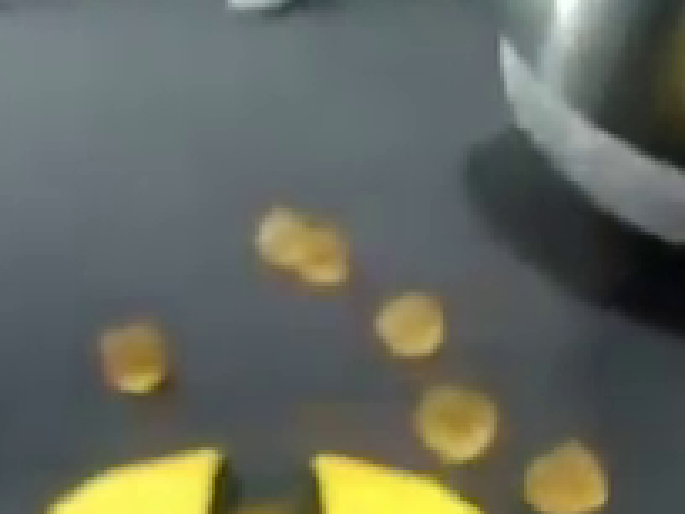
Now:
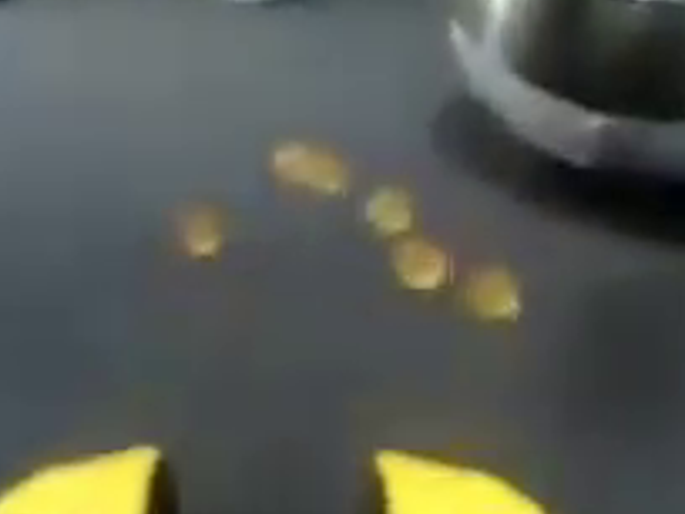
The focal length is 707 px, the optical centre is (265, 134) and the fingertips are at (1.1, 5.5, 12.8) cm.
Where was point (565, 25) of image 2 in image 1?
[648, 35]
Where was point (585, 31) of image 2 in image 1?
[673, 44]
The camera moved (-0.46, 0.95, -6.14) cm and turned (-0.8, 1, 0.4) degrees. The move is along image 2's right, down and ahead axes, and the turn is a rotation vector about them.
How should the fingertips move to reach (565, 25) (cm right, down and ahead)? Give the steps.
In image 1: (648, 35)
Lens distortion: too large to triangulate
Depth by eye ~ 22.4 cm
Right of the camera ~ 10.2 cm
Down from the camera ~ -3.7 cm
Offset = (right, down, depth) - fingertips = (10.2, -3.7, 22.4) - (1.1, 5.5, 12.8) = (9.1, -9.2, 9.6) cm
Between the fingers? no
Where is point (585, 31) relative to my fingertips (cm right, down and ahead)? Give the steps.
In image 1: (673, 44)
Lens distortion: too large to triangulate
Depth by eye ~ 21.9 cm
Right of the camera ~ 10.8 cm
Down from the camera ~ -3.5 cm
Offset = (right, down, depth) - fingertips = (10.8, -3.5, 21.9) - (1.1, 5.5, 12.8) = (9.7, -9.0, 9.1) cm
Between the fingers? no
